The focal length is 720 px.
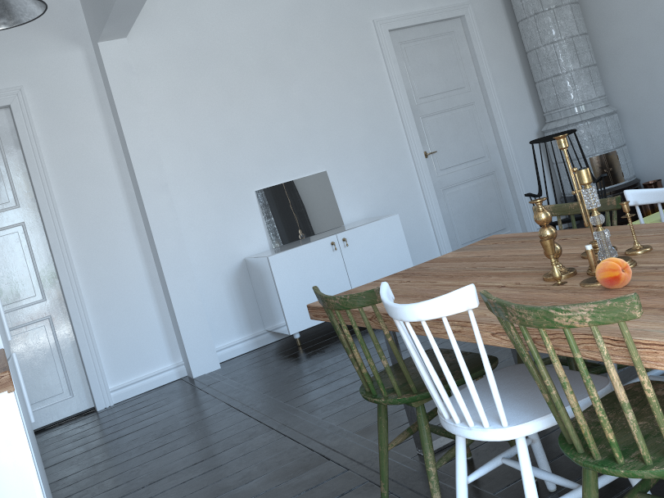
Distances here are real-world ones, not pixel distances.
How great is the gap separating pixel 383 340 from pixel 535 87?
3700 mm

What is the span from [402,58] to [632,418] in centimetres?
565

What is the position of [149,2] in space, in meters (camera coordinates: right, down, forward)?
(-1.49, -2.01, 5.67)

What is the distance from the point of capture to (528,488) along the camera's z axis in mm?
1983

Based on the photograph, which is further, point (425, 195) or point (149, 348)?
point (425, 195)

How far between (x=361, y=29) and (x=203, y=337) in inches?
123

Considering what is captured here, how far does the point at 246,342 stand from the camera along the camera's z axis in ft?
19.5

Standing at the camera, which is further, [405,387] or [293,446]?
[293,446]

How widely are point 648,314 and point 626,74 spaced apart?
19.6 feet

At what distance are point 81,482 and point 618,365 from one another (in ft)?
9.11

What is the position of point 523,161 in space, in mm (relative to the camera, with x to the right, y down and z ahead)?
(1934, -883, 7286)

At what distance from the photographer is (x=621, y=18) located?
673 centimetres

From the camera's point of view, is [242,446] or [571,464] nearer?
[571,464]

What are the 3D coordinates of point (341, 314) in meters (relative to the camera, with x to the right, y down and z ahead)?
(0.04, 0.24, 2.72)

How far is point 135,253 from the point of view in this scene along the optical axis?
5.58 metres

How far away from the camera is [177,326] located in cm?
556

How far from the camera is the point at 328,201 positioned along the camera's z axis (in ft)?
20.6

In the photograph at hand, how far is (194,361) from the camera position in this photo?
5567 mm

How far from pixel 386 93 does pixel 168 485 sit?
420 centimetres

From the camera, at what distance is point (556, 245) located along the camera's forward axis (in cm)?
221

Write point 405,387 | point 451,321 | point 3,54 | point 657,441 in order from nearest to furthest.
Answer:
point 657,441 < point 451,321 < point 405,387 < point 3,54

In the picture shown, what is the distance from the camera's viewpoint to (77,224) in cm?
540

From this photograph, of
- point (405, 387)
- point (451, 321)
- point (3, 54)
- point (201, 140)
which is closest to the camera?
point (451, 321)
